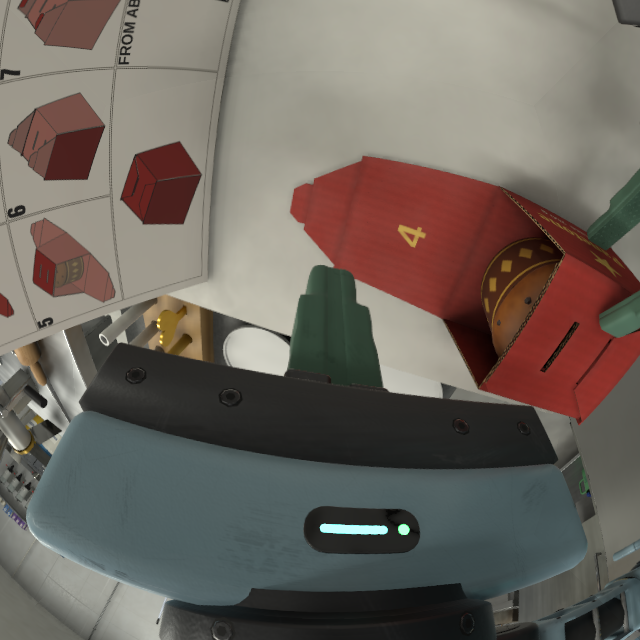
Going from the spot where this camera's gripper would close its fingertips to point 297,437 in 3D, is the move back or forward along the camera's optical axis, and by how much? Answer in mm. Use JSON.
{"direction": "back", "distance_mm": 97}

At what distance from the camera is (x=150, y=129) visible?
190 millimetres

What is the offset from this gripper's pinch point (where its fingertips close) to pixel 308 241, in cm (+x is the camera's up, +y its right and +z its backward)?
(5.4, -1.5, -12.6)

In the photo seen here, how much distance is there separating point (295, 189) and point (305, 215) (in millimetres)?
24

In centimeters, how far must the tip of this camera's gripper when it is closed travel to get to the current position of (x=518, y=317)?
13.0

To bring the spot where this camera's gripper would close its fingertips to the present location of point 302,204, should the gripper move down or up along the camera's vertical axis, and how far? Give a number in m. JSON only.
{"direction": "up", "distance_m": 0.082}

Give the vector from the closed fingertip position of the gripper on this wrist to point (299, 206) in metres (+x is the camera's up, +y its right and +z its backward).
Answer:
(0.081, -0.022, -0.108)

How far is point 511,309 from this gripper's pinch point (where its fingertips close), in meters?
0.127

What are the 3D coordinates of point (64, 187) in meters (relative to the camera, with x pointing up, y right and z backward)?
(0.097, -0.187, -0.164)

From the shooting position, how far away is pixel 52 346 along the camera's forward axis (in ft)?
1.442

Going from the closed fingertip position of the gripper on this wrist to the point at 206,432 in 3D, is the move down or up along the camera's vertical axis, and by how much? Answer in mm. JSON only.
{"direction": "down", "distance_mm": 37}

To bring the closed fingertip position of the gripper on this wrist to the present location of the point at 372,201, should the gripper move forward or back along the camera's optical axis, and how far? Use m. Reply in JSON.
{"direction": "forward", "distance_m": 0.091}

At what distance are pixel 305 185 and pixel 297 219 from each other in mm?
32

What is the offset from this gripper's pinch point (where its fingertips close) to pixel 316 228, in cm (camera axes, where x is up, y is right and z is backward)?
(6.3, -0.7, -11.6)

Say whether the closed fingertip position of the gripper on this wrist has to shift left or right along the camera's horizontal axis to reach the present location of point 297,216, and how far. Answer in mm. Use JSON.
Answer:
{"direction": "left", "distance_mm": 24}

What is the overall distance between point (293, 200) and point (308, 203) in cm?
1.3

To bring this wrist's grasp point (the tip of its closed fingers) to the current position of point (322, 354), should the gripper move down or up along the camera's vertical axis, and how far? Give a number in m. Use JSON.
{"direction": "down", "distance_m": 0.027}

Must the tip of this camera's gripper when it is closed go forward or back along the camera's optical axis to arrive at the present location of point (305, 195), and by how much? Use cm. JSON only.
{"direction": "forward", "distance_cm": 10.1}

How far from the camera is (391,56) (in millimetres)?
175

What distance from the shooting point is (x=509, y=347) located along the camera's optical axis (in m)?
0.167
